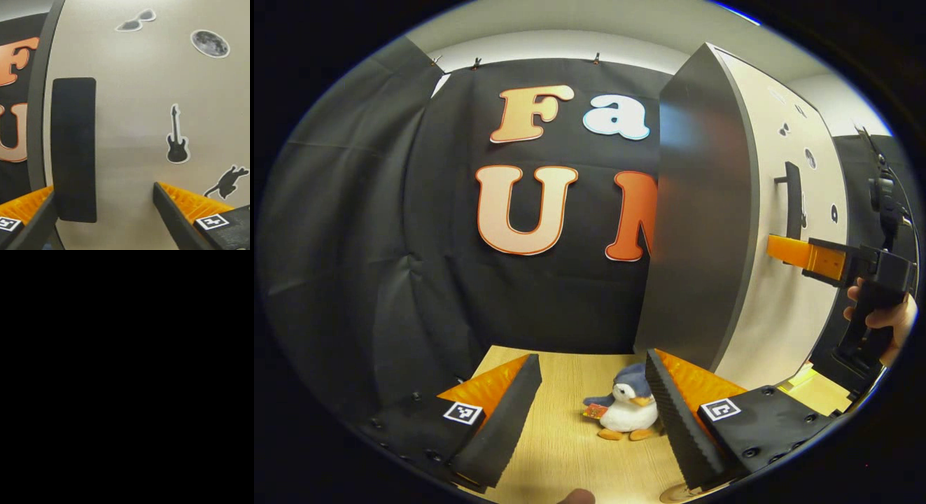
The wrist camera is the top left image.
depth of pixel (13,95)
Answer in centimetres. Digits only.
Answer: 45.9
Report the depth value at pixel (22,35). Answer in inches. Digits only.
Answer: 18.9
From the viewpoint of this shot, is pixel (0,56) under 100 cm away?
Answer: Yes.
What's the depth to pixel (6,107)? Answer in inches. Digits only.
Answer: 17.7
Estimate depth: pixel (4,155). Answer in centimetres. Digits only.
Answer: 43.2
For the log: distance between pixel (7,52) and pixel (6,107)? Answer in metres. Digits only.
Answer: 0.214
